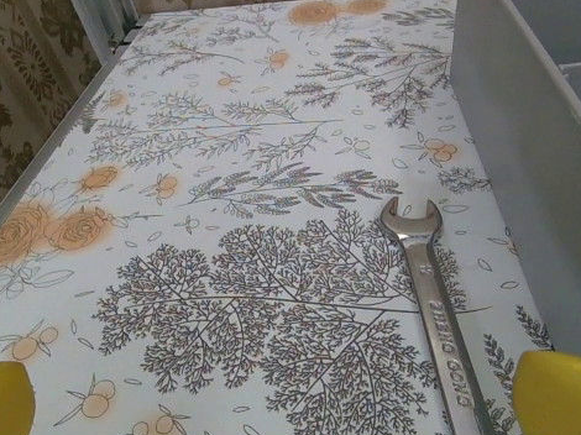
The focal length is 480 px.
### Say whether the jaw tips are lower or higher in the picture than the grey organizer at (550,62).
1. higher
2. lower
2. lower

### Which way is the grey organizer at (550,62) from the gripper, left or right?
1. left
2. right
2. right

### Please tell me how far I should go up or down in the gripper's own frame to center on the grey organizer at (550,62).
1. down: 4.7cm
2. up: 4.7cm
2. up: 4.7cm

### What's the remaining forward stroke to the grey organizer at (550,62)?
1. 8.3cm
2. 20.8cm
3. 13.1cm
1. 8.3cm

